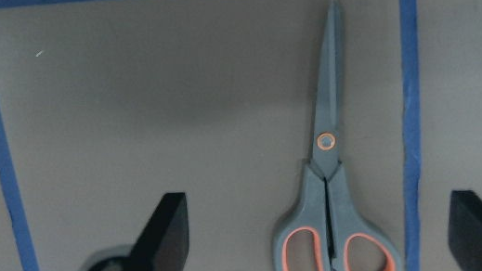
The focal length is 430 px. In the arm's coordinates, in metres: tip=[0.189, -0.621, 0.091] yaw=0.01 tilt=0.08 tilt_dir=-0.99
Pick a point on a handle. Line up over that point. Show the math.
Handle: pixel (348, 226)
Going straight down, the gripper lands at: (295, 148)
Gap right in the image ≈ 0.031 m
Gap up in the image ≈ -0.048 m
Image right, in the arm's axes = (cos(yaw), sin(yaw)) = (cos(0.01), sin(0.01)) = (1.000, 0.010)
Image up, in the arm's axes = (-sin(yaw), cos(yaw)) = (-0.010, 1.000)
Move = gap right × image right + gap up × image up = 0.031 × (1.000, 0.010) + (-0.048) × (-0.010, 1.000) = (0.031, -0.048) m
Goal = tip + move = (0.189, -0.621) + (0.031, -0.048) = (0.220, -0.669) m
Distance to move = √(0.031² + (-0.048)²) = 0.057 m
Already lined up (within 0.02 m)? 0.057 ≥ 0.02, so no
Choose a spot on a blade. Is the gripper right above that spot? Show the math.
Blade: pixel (326, 157)
Going straight down, the gripper lands at: (295, 148)
Gap right in the image ≈ 0.017 m
Gap up in the image ≈ -0.004 m
Image right, in the arm's axes = (cos(yaw), sin(yaw)) = (cos(0.01), sin(0.01)) = (1.000, 0.010)
Image up, in the arm's axes = (-sin(yaw), cos(yaw)) = (-0.010, 1.000)
Move = gap right × image right + gap up × image up = 0.017 × (1.000, 0.010) + (-0.004) × (-0.010, 1.000) = (0.017, -0.004) m
Goal = tip + move = (0.189, -0.621) + (0.017, -0.004) = (0.206, -0.625) m
Distance to move = √(0.017² + (-0.004)²) = 0.017 m
Lined up (within 0.02 m)? 0.017 < 0.02, so yes
